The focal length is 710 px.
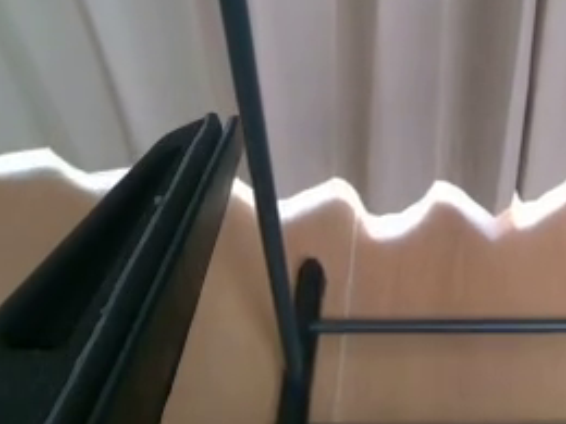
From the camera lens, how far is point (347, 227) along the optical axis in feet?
3.92

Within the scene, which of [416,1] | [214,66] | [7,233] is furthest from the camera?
[7,233]

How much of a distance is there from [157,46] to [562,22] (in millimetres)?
589

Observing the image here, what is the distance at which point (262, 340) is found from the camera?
1.05 metres

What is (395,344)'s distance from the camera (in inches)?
39.84

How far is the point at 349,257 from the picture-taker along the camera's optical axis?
114.6cm

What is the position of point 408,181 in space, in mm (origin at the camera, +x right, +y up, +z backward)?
(206, 52, -1160)

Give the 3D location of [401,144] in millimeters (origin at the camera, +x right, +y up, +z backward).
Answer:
(186, 107, -1103)

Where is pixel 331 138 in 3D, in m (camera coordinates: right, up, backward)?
(0.081, 0.121, -1.156)

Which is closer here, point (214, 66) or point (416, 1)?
point (416, 1)

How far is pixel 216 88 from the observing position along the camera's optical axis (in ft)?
3.72

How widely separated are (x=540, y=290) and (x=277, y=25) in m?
0.55

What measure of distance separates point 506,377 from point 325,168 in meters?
0.46

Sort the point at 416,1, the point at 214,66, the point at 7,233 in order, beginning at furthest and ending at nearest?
1. the point at 7,233
2. the point at 214,66
3. the point at 416,1

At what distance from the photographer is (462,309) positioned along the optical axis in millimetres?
1037

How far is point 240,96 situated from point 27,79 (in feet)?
2.21

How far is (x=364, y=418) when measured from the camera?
94.2 centimetres

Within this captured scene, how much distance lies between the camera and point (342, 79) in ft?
3.50

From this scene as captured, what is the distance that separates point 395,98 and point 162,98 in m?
0.36

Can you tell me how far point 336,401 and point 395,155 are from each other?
0.38 m

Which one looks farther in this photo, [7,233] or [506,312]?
[7,233]

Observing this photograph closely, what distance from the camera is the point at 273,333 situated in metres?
1.06
